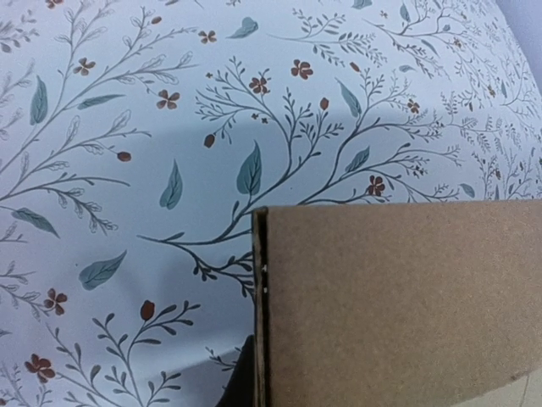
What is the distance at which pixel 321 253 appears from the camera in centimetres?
6.1

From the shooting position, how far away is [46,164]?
0.429 feet

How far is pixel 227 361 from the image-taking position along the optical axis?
7.4 centimetres

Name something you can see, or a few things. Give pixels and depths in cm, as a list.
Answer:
- cardboard (398,306): 5.3 cm

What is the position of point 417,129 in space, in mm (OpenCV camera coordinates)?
(123, -58, 213)

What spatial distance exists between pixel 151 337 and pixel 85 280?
1.86 inches

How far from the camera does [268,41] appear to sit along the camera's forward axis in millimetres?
183

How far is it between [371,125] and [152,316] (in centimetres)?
19.0

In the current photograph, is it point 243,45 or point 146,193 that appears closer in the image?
point 146,193

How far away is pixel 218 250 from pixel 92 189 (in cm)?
7.8

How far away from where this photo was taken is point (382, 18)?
0.740 feet

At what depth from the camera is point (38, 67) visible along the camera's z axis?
5.25 inches

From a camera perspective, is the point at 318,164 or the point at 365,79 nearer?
the point at 318,164

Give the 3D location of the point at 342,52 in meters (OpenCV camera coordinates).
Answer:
(0.058, -0.114, 0.201)

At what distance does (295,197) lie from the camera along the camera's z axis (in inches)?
6.77

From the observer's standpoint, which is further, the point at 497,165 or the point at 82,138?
the point at 497,165

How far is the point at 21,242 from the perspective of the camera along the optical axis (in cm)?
12.1

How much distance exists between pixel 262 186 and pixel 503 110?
346mm
